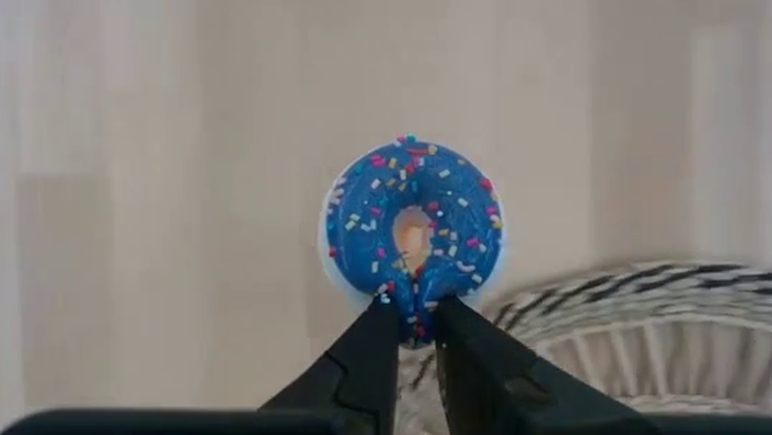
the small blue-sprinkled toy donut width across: 0.040 metres
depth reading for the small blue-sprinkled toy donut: 0.107 metres
